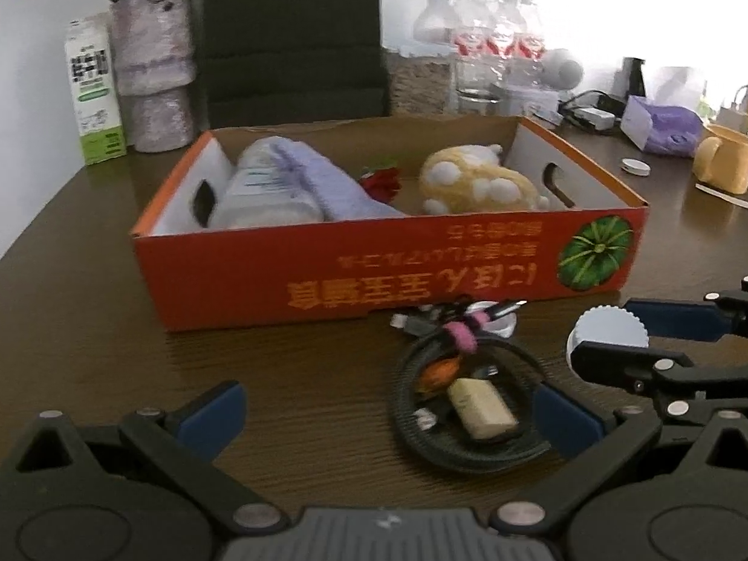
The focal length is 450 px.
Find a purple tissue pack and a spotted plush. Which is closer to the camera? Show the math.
Purple tissue pack: pixel (660, 127), depth ≈ 60.5 cm
Spotted plush: pixel (473, 182), depth ≈ 36.0 cm
Compare the depths: 36.0 < 60.5
Answer: spotted plush
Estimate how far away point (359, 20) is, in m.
0.566
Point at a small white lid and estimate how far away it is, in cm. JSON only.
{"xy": [635, 166], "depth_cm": 53.6}
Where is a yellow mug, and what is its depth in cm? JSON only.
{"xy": [724, 158], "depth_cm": 48.9}
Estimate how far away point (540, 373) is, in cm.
23.6
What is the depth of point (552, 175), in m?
0.402
